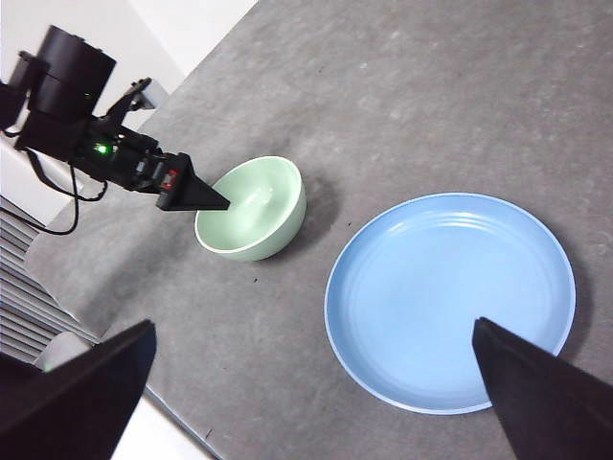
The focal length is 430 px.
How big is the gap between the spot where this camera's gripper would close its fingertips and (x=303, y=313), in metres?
0.306

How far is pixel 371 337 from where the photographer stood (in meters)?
0.375

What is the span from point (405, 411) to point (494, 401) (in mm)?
248

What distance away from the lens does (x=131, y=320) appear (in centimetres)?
52.1

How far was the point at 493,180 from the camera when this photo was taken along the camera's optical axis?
0.423 meters

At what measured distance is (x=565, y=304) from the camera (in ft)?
1.028

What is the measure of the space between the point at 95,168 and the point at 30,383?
0.389 m

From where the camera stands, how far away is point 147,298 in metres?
0.532

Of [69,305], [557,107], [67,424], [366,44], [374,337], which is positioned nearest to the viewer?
[67,424]

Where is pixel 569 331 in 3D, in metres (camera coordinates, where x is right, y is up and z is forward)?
(0.189, -0.076, 0.321)

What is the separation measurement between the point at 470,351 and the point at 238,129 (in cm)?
48.1

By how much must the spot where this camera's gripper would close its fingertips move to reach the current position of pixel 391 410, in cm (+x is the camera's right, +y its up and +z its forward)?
(6.0, -11.3, 21.8)

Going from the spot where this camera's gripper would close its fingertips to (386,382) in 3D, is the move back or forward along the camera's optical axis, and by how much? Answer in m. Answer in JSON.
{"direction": "forward", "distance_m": 0.220}

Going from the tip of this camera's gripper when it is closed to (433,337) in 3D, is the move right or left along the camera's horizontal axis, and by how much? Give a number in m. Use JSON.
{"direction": "right", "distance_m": 0.096}

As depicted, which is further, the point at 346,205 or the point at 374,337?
the point at 346,205

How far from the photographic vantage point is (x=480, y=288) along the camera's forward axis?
362 millimetres

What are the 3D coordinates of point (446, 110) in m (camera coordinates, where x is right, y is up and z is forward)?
(0.155, 0.138, 0.506)

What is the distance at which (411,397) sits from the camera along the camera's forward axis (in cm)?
32.7

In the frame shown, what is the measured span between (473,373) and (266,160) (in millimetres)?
324

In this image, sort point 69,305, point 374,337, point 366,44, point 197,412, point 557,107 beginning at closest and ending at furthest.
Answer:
1. point 374,337
2. point 197,412
3. point 557,107
4. point 69,305
5. point 366,44

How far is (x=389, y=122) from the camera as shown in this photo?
53.6 centimetres

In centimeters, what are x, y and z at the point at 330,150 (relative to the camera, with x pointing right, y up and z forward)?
(2.1, 9.9, 55.0)

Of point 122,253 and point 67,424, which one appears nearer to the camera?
point 67,424

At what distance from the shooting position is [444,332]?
13.89 inches

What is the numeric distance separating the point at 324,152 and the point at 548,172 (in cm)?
25.8

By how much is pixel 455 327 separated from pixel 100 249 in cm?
51.7

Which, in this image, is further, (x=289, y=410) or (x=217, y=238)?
(x=217, y=238)
